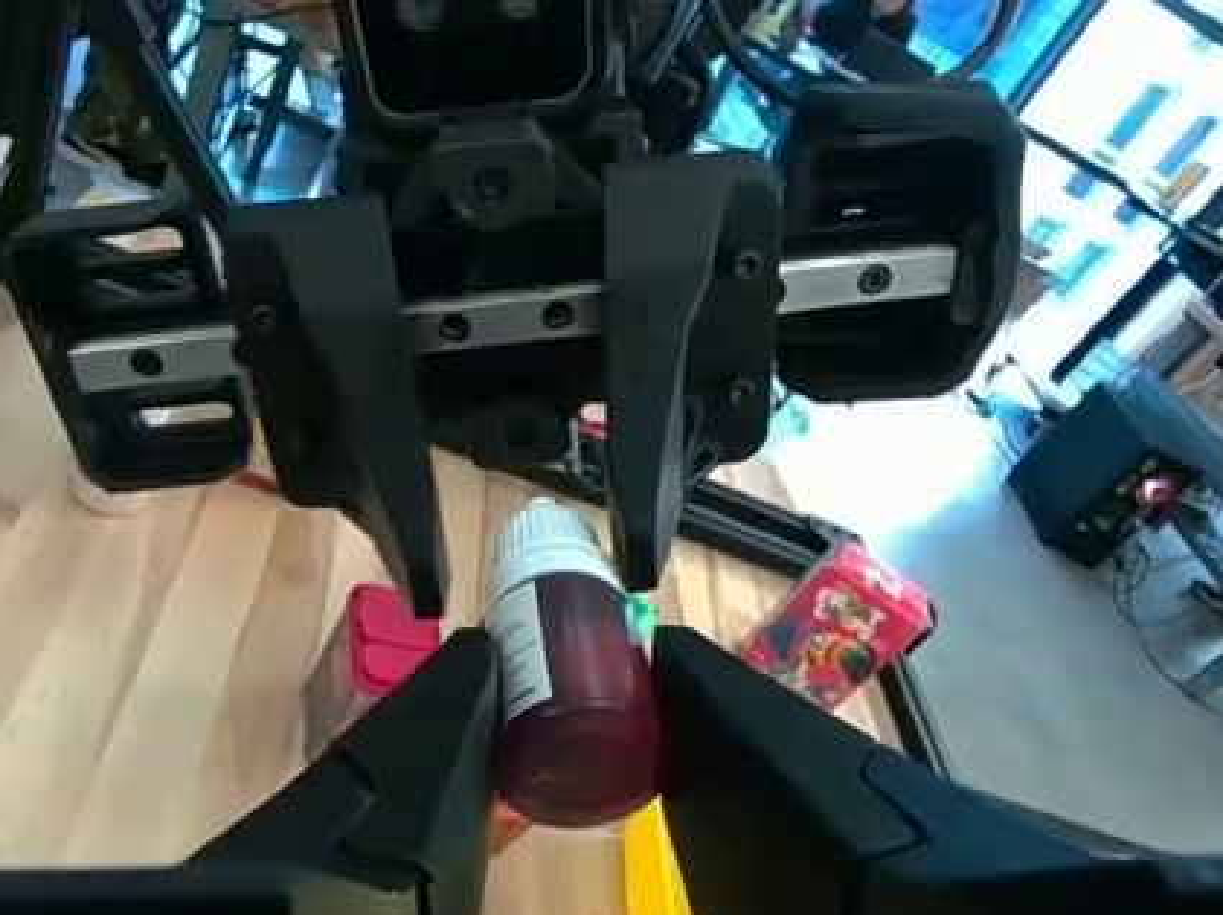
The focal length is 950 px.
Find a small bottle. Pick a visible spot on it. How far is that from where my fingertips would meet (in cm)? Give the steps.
Where the fingertips would meet: pixel (595, 680), depth: about 10.9 cm
Small bottle: pixel (562, 660), depth: about 9.6 cm
Forward = object depth - fingertip depth = 9.6 - 10.9 = -1.3 cm
Right of the fingertips: about -0.5 cm
Down from the fingertips: about -0.4 cm
Total distance = sqrt(forward^2 + right^2 + down^2) = sqrt((-1.3)^2 + (-0.5)^2 + (-0.4)^2) = 1.4 cm
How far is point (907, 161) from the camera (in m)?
0.18
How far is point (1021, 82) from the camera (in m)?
4.19
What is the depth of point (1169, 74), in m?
3.91
